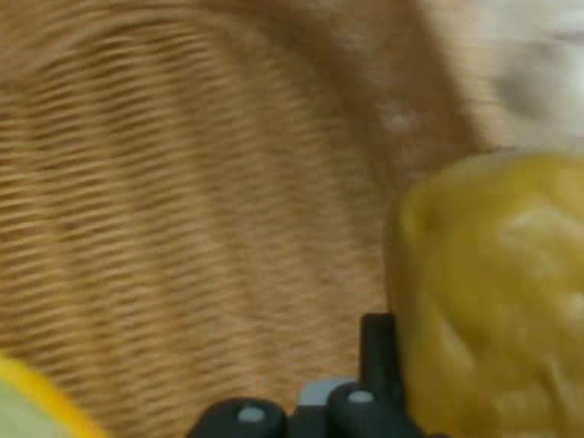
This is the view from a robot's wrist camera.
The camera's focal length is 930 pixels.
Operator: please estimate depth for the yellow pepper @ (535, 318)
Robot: 139 millimetres.
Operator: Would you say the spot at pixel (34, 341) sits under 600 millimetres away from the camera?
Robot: Yes.
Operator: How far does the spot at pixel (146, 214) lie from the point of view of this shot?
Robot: 360 millimetres.
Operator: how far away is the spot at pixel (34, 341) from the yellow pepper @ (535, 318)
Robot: 256 millimetres.
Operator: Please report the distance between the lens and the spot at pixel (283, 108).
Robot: 358 millimetres.
